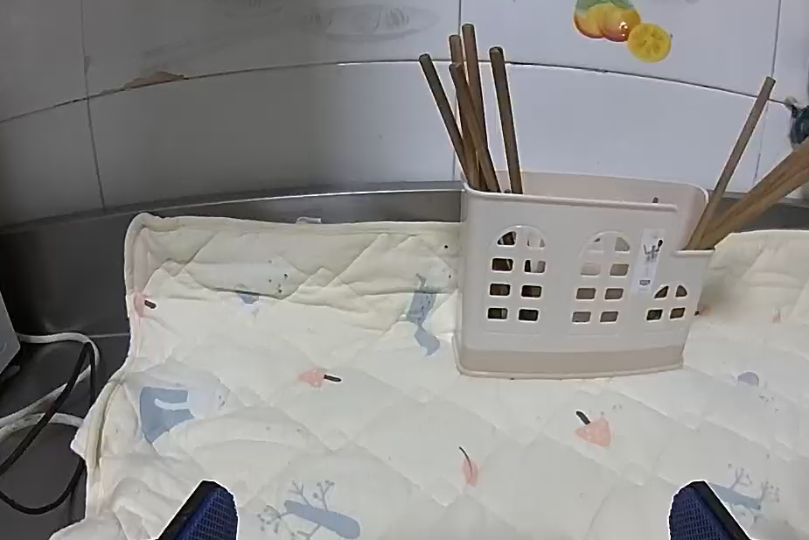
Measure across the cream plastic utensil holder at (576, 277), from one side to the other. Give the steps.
Real size ~ 15.5 cm
Opposite edges: (579, 376), (590, 176)
Size in the image = sqrt((590 - 579)**2 + (376 - 176)**2) = 200 px
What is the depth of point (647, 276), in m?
0.38
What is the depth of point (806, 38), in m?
0.42
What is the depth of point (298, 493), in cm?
30.2
